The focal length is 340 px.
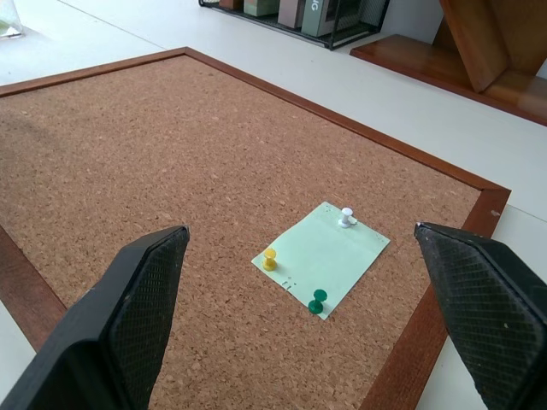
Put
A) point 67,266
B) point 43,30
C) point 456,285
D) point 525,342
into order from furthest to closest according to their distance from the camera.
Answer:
point 43,30
point 67,266
point 456,285
point 525,342

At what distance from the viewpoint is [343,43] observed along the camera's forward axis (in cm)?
53.4

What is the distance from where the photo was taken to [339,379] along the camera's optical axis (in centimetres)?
14.2

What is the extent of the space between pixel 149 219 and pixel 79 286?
52 mm

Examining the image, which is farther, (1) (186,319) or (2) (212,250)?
(2) (212,250)

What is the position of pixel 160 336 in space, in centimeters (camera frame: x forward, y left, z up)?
(7.9, 2.6, -3.1)

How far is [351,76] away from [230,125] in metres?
0.22

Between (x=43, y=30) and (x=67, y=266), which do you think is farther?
(x=43, y=30)

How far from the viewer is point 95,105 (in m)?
0.29

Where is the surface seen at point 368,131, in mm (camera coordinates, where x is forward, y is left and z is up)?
(307, -92, 69)

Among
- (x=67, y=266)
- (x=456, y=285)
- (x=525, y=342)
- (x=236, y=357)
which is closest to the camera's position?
(x=525, y=342)

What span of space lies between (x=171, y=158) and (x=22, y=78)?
22.7cm

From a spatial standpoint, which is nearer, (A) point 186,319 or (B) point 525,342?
(B) point 525,342

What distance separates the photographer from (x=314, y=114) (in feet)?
1.06

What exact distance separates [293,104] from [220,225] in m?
0.18

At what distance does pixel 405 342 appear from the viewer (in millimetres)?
157

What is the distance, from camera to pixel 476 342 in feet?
0.24

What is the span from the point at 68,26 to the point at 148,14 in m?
0.14

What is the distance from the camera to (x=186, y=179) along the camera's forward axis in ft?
0.76

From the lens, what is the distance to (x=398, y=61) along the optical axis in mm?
483

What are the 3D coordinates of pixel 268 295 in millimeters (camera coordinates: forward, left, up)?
(170, 0, -46)

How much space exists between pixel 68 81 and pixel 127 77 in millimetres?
55

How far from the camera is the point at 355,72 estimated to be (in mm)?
450
